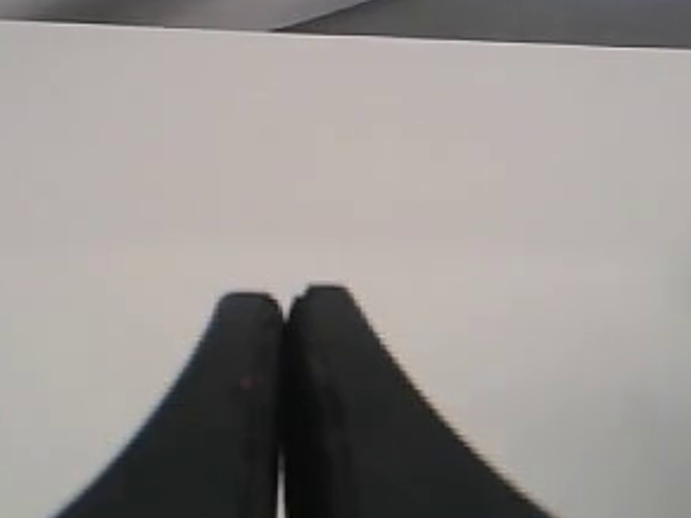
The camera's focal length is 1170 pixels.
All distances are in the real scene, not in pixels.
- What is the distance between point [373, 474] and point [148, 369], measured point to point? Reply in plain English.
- 360 millimetres
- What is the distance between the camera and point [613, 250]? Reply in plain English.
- Approximately 514 millimetres.
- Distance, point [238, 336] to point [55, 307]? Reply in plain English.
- roughly 374 millimetres
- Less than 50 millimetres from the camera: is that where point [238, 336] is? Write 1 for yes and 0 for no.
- 0
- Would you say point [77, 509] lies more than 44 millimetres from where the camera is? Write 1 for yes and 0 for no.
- 1
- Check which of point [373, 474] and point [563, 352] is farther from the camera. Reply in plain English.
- The farther one is point [563, 352].
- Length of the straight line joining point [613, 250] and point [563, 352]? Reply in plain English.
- Just about 79 millimetres.
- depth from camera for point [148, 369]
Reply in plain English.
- That's 435 millimetres.
